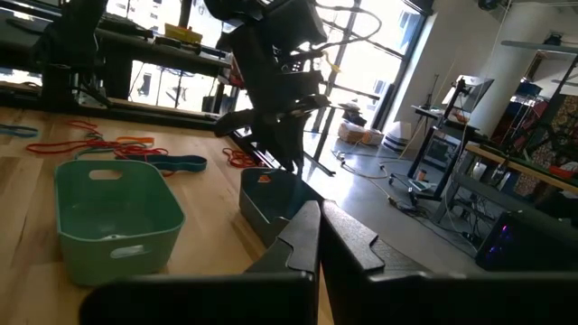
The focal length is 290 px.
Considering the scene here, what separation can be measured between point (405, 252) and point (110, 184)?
2.29 meters

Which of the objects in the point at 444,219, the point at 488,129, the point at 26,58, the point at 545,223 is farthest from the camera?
the point at 488,129

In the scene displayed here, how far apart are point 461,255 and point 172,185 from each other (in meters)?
2.67

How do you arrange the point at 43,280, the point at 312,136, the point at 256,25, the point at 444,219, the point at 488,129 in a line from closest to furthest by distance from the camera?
1. the point at 43,280
2. the point at 256,25
3. the point at 444,219
4. the point at 312,136
5. the point at 488,129

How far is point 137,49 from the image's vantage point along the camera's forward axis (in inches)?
36.73

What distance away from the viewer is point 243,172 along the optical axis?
445 millimetres

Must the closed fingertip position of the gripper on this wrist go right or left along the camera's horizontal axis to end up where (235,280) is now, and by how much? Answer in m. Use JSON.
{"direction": "left", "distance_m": 0.018}

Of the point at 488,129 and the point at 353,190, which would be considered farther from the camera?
the point at 488,129

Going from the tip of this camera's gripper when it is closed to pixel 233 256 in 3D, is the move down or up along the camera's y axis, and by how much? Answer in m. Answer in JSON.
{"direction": "down", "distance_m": 0.095}

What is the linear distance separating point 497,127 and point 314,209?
598.3cm

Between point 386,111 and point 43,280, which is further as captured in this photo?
point 386,111

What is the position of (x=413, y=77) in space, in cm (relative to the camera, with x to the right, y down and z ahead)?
(205.2, -148.7, 504.4)

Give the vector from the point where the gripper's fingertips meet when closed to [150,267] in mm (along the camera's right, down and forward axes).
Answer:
(-156, 87, 184)

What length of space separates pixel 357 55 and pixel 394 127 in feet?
4.73

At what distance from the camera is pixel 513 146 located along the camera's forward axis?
114.88 inches

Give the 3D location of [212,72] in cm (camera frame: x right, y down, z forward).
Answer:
(-31.4, -34.9, 112.5)

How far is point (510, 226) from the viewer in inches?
88.94

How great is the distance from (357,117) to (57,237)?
5.02 meters

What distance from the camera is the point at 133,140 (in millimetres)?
568

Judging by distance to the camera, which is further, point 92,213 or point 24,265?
point 92,213

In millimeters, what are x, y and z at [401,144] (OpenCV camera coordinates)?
(1916, -329, 5242)

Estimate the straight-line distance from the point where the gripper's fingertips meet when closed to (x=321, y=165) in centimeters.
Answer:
329.1

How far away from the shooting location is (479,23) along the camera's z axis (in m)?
4.98

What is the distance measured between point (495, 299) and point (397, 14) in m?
5.59

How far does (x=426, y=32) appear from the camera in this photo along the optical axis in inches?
191.19

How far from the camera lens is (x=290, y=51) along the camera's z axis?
391 mm

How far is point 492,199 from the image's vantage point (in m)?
2.59
